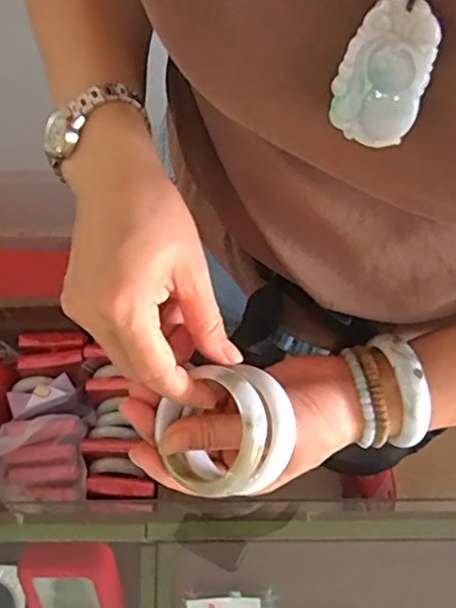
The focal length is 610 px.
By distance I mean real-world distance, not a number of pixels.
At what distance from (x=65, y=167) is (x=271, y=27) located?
0.506ft

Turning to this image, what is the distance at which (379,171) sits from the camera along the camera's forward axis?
255 mm

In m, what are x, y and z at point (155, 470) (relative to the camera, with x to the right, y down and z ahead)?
(-0.040, 0.093, 0.331)

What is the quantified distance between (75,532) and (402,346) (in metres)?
0.268

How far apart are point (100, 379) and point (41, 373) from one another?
0.259 feet

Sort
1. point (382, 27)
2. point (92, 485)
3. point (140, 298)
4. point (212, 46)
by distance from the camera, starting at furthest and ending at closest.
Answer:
point (92, 485)
point (140, 298)
point (212, 46)
point (382, 27)

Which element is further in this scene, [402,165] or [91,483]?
[91,483]

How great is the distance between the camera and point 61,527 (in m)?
0.430

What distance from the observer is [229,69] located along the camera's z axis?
24.3cm

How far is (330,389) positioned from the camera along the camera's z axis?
1.115ft

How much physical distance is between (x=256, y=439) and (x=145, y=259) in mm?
106

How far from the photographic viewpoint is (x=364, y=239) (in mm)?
319

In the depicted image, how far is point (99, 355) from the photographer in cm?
71.9

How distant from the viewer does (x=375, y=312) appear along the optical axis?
35.4 centimetres

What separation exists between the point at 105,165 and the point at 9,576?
0.325m

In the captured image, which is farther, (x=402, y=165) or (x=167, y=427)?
(x=167, y=427)

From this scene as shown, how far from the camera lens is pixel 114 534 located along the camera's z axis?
0.430 meters

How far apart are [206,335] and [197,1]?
16.0cm

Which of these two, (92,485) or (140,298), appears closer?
(140,298)

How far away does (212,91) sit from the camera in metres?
0.260

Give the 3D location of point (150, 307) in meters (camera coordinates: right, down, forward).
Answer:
(-0.038, 0.002, 0.299)

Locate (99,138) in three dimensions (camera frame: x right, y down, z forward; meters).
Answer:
(-0.066, -0.084, 0.325)

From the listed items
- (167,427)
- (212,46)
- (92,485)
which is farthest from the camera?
(92,485)
